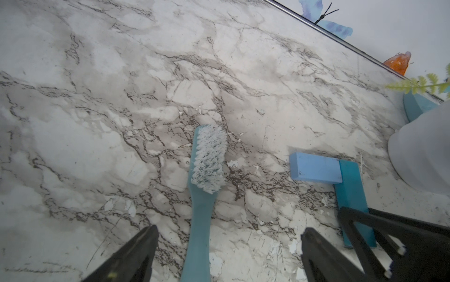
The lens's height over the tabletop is 0.171 m.
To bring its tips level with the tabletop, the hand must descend 0.066 m.
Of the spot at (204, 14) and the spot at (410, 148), the spot at (410, 148) is higher.
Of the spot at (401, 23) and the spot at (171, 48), the spot at (401, 23) is higher.
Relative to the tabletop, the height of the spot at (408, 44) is 0.031 m.
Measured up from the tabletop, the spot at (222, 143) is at 0.015 m.
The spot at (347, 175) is 0.017 m above the tabletop.
